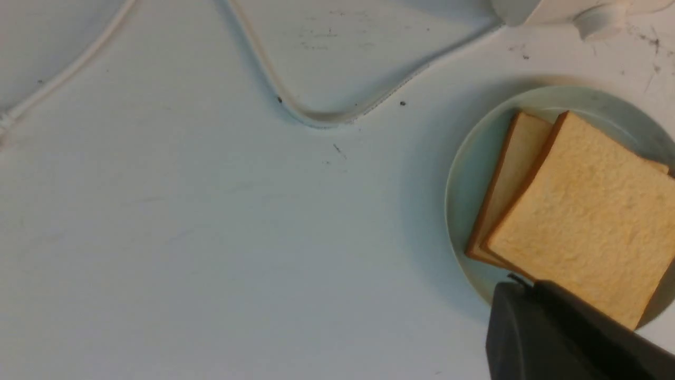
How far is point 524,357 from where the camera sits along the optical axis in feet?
0.284

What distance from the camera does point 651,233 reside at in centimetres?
32.6

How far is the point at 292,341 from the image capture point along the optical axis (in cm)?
34.4

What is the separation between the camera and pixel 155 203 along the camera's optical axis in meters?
0.351

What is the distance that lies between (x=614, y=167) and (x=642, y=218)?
0.131 ft

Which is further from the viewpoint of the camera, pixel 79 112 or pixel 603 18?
pixel 79 112

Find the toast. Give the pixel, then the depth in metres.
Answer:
(580, 210), 0.325 metres

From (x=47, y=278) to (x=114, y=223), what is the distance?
6.1 centimetres

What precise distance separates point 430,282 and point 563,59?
0.668 feet

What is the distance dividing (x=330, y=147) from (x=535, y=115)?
0.513 feet

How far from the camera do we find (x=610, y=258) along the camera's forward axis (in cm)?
32.4

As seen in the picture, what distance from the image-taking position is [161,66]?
363mm

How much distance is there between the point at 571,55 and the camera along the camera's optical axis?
37.5 centimetres

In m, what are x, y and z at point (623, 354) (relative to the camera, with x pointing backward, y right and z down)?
(-0.087, 0.051, 0.029)

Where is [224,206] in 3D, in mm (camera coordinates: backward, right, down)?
(-352, -85, 7)

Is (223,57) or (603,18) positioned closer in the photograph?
(603,18)

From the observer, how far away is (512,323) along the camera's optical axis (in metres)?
0.098
